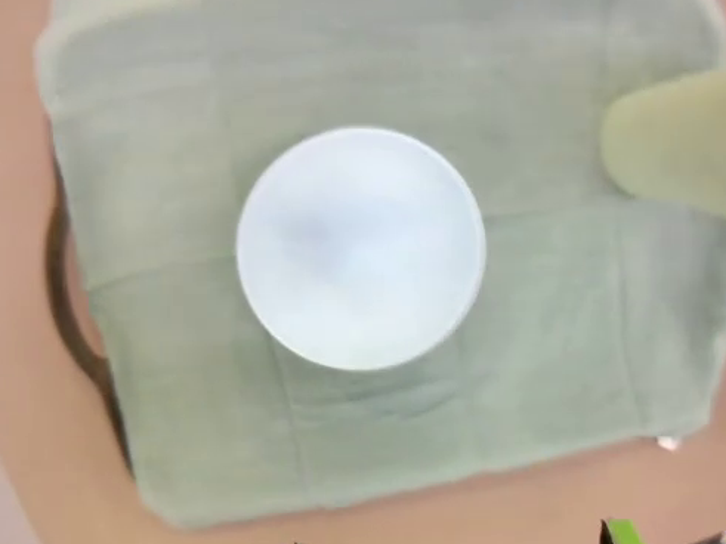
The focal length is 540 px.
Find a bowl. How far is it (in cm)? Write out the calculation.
Location: (361, 250)
Edges: (360, 127), (360, 370)
Apparent size = 370 - 127 = 243 px
Physical size ≈ 12.2 cm
Depth = focal length × physical size / apparent size = 540 × 12.2 / 243 = 27.1 cm
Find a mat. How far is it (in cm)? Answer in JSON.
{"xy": [389, 417], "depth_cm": 31.9}
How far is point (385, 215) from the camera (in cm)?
26.2
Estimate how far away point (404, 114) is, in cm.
26.4
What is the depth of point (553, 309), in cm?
32.7
